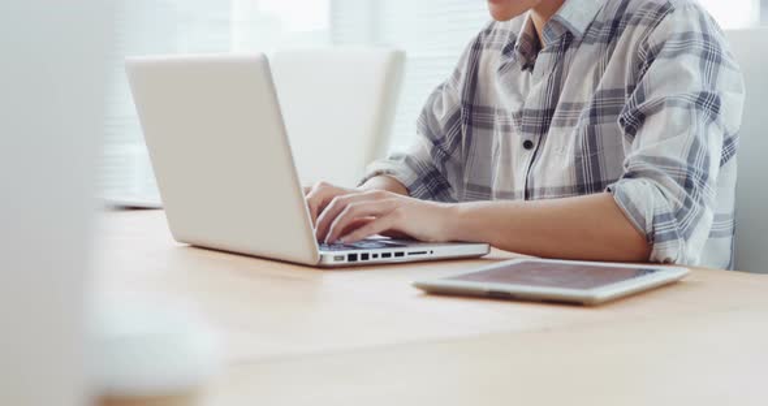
Operator: How far does the checked shirt sleeve seen at (681, 135) sit from the shirt cuff seen at (651, 219)?
Robot: 0.12 metres
Operator: How far does the tablet seen at (555, 280) sit from the white laptop seen at (241, 164)?
Robot: 0.38 metres
Operator: How far does the spot at pixel (566, 130) sit from the spot at pixel (651, 156)?
Robot: 0.30 metres
Operator: How far does the spot at pixel (214, 156) sit from the spot at pixel (690, 80)?
Robot: 0.57 metres
Operator: Please tell me the depth of the shirt cuff seen at (651, 219) as seen from the camera.
Robot: 1.77 metres
Operator: Please tell me whether the spot at pixel (566, 130) or the tablet seen at (555, 280) is farther from the camera.
Robot: the spot at pixel (566, 130)
Operator: From the camera, how far is the spot at pixel (651, 156)?
Robot: 1.82 metres
Operator: What's the depth to the white laptop seen at (241, 164)?
Robot: 1.67 metres
